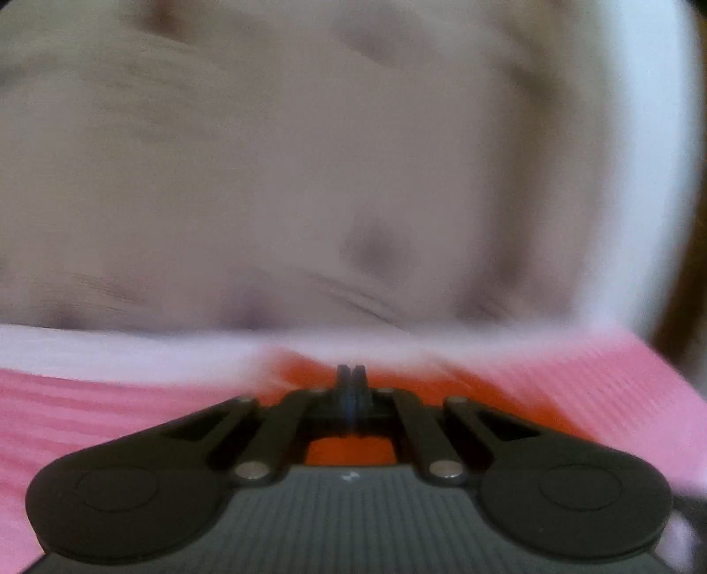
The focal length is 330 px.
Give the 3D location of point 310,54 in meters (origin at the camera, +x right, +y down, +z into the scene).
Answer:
(-0.031, -0.193, 0.218)

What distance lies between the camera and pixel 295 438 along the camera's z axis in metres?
0.074

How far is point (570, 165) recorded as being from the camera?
0.288m

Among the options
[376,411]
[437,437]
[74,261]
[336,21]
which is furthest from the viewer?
[74,261]

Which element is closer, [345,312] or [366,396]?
[366,396]

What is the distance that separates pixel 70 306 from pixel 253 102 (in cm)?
29.8

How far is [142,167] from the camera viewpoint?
23.2cm

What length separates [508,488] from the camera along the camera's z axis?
0.159 feet

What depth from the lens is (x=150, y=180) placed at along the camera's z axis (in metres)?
0.239

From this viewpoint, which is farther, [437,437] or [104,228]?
[104,228]

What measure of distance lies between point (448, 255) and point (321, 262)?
131mm

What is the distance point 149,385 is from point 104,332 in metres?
0.111

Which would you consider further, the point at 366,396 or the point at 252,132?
the point at 252,132

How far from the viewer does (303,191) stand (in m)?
0.273

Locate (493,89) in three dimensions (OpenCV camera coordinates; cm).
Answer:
(14.0, -19.6, 25.4)

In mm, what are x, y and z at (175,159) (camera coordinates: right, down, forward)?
(-147, -112, 237)

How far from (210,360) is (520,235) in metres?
0.357

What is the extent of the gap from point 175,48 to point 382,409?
304mm

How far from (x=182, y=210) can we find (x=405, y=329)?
25.9 cm

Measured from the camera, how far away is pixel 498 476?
0.053 meters

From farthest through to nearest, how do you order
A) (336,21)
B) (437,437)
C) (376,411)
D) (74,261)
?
1. (74,261)
2. (336,21)
3. (376,411)
4. (437,437)

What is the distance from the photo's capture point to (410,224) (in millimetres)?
307

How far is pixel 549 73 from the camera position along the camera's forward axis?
244 millimetres
